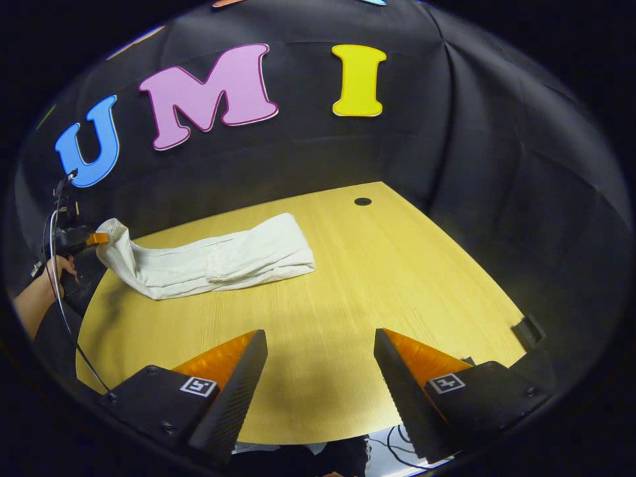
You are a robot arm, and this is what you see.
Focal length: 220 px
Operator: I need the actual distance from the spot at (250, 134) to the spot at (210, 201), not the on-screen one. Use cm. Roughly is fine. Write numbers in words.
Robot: twenty-nine centimetres
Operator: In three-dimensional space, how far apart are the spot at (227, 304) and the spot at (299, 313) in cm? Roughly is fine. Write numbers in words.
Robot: sixteen centimetres
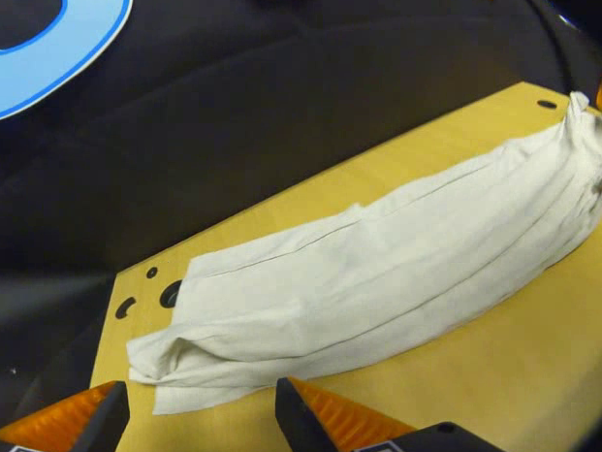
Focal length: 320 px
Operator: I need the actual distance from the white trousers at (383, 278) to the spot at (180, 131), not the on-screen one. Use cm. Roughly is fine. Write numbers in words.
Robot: thirty centimetres
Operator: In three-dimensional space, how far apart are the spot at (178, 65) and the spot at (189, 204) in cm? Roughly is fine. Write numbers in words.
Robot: twenty-three centimetres
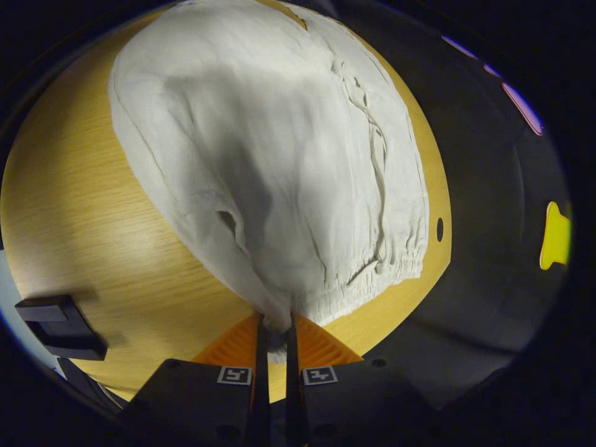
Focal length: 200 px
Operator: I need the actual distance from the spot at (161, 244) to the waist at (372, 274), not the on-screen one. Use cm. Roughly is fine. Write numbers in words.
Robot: twenty centimetres
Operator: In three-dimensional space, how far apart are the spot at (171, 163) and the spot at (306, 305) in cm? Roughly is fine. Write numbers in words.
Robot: sixteen centimetres
